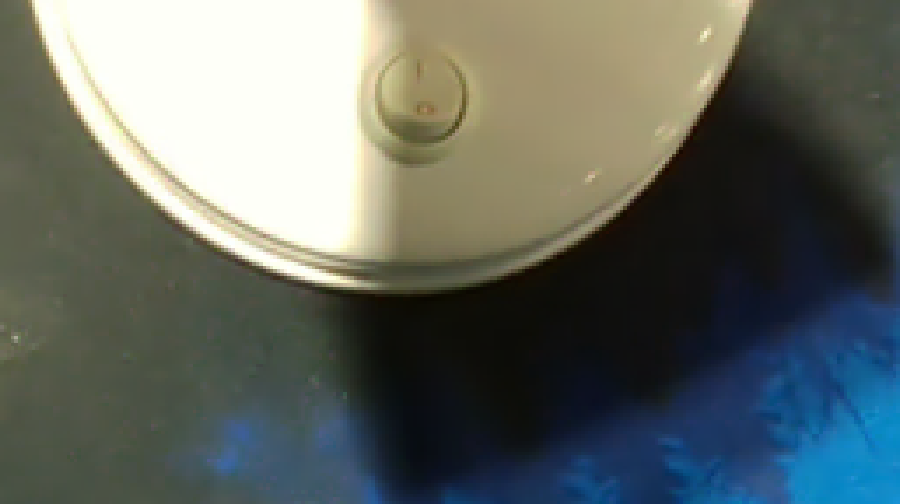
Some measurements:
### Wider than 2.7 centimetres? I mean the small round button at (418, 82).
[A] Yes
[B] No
B

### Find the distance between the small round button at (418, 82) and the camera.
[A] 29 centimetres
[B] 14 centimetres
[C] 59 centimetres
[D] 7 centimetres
A

